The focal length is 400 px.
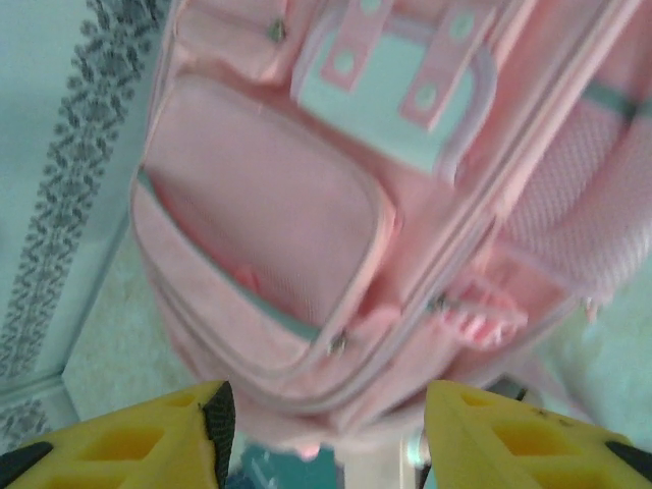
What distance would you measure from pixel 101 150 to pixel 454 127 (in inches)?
18.03

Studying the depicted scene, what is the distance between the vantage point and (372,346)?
21.2 centimetres

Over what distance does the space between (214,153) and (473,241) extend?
178 mm

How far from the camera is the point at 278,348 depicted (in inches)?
9.28

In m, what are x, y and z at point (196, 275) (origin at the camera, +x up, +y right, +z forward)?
(-0.018, -0.089, 0.275)

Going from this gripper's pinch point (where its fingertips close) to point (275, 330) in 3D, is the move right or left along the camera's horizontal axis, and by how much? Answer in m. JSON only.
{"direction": "left", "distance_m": 0.030}

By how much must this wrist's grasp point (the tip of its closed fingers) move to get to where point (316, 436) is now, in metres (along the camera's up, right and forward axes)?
(-0.079, -0.007, 0.149)

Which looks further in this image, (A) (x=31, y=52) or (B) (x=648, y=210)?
(A) (x=31, y=52)

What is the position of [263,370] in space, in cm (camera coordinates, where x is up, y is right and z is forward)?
(-7.6, -4.0, 25.2)

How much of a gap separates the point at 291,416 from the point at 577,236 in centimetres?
18.7

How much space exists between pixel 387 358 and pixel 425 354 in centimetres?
2.1

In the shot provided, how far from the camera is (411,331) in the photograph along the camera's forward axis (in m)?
0.207

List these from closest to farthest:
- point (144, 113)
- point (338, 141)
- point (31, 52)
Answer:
1. point (338, 141)
2. point (31, 52)
3. point (144, 113)

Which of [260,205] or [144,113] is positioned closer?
[260,205]

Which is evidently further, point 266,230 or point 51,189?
point 51,189

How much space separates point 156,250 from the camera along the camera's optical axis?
30.2 cm

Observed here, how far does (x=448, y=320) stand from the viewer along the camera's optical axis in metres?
0.203

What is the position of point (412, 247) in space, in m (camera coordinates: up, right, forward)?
(0.001, 0.043, 0.202)

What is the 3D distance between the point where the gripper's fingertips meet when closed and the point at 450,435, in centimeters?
2.9

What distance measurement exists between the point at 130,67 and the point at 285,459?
448mm

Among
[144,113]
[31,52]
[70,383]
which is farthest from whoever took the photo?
[70,383]

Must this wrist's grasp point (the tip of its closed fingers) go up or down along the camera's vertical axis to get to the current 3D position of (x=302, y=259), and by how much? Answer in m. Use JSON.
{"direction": "up", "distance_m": 0.029}

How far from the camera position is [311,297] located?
224 millimetres

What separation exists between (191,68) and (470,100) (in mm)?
208

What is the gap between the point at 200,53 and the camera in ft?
0.938

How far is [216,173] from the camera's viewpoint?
27.2cm

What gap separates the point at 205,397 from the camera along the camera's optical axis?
80 millimetres
